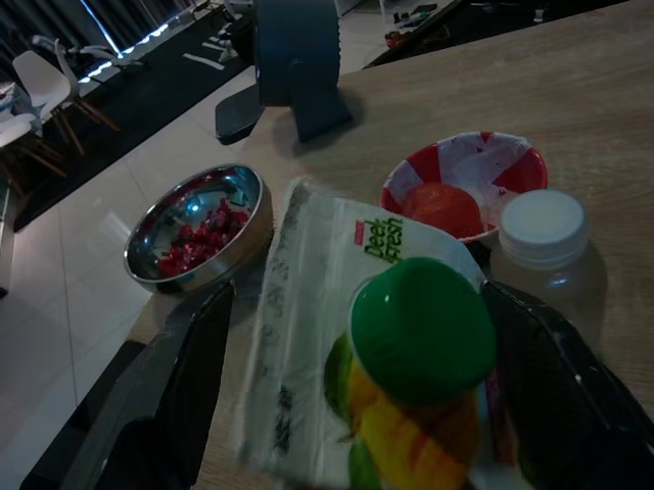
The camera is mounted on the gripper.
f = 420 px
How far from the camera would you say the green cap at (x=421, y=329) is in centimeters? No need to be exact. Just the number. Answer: 8
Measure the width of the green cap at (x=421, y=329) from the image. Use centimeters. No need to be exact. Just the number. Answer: 3
